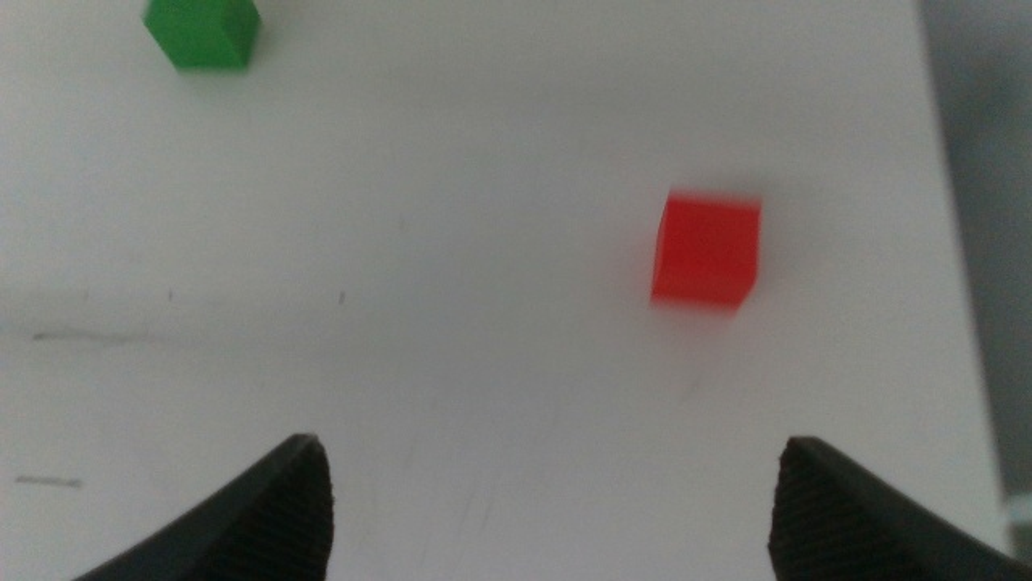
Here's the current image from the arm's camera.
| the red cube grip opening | 5.3 centimeters. |
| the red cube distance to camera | 37.8 centimeters. |
